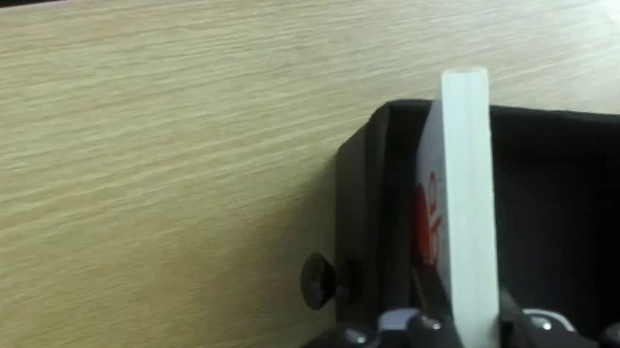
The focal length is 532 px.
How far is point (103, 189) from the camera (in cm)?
23.3
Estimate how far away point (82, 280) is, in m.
0.228
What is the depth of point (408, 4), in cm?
28.1
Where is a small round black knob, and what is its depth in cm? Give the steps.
Location: (318, 280)
Endpoints: (319, 253), (319, 309)
Apparent size = 309 - 253 = 56 px
True size ~ 2.3 cm
Depth = focal length * true size / apparent size = 532 * 2.3 / 56 = 21.8 cm
